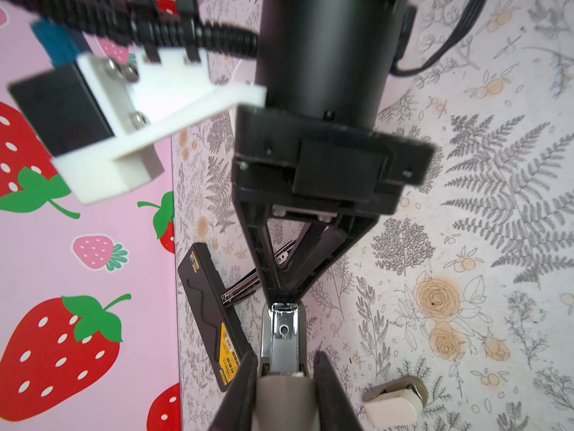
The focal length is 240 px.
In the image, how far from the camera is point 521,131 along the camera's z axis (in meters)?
0.214

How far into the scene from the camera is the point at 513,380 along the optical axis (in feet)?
0.668

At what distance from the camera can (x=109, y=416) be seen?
18.05 inches

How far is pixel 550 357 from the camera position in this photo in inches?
7.53

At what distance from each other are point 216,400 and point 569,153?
585 millimetres

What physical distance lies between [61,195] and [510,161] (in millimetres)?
682

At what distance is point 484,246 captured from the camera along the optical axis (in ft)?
0.731

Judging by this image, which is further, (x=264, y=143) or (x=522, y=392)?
(x=522, y=392)

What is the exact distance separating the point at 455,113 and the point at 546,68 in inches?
2.58

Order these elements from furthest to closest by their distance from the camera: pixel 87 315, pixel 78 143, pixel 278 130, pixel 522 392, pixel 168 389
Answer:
pixel 168 389
pixel 87 315
pixel 522 392
pixel 78 143
pixel 278 130

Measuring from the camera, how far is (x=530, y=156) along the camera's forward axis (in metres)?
0.209

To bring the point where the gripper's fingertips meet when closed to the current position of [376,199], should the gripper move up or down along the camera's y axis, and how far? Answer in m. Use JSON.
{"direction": "up", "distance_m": 0.060}

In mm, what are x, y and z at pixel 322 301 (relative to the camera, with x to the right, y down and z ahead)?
(48, 110, 323)

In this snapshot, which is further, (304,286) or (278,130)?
(304,286)

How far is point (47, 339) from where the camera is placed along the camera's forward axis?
1.366ft

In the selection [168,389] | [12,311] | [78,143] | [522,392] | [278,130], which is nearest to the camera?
[278,130]

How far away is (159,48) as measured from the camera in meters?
0.102

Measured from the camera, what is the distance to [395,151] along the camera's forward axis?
7.7 centimetres

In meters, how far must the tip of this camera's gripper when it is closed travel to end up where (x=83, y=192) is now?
0.106

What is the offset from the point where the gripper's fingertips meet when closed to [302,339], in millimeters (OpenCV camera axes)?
(8, 0, 19)

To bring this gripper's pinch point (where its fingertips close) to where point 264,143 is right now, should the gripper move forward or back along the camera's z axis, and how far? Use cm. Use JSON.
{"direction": "back", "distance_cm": 2.0}

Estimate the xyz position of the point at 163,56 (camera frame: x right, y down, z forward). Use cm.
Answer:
(-5.1, -6.1, 10.2)

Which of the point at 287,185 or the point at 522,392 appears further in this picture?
the point at 522,392

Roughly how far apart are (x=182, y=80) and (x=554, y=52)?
294 mm

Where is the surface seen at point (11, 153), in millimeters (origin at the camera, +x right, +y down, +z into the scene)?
(-483, -102, 427)

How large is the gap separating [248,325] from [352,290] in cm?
20.5

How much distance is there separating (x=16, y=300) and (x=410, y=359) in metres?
0.606
